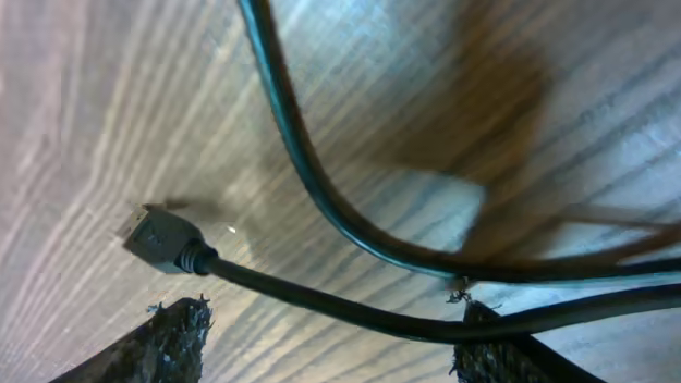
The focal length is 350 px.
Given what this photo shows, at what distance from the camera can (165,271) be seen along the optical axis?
0.369 ft

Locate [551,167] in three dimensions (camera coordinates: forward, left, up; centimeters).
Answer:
(8.0, -4.8, 0.6)

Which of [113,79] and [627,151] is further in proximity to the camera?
[113,79]

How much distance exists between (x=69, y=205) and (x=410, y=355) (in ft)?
0.466

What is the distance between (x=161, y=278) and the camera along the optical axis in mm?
144

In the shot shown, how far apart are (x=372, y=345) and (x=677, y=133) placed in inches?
4.15

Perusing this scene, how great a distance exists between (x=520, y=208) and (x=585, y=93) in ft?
0.096

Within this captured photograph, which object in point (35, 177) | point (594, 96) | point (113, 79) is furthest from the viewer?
point (35, 177)

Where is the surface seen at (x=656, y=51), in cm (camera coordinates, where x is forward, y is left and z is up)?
(6.4, -5.8, 2.6)

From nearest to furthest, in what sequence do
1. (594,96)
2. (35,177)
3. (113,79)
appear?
(594,96)
(113,79)
(35,177)

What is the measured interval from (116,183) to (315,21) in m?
0.093

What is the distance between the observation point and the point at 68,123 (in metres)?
0.114

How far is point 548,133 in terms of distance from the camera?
0.076 metres

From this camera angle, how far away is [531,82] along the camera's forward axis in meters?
0.072

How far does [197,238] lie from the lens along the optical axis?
10.9cm

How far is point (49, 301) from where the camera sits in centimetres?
18.4

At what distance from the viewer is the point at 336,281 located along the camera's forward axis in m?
0.117

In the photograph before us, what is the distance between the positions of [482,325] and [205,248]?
0.260 ft

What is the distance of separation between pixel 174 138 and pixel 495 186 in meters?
0.091

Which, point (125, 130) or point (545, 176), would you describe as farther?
point (125, 130)

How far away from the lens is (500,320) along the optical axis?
8.0cm

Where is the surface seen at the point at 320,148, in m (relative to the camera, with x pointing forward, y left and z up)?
(0.093, 0.005, 0.011)

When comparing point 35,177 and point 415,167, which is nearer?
point 415,167
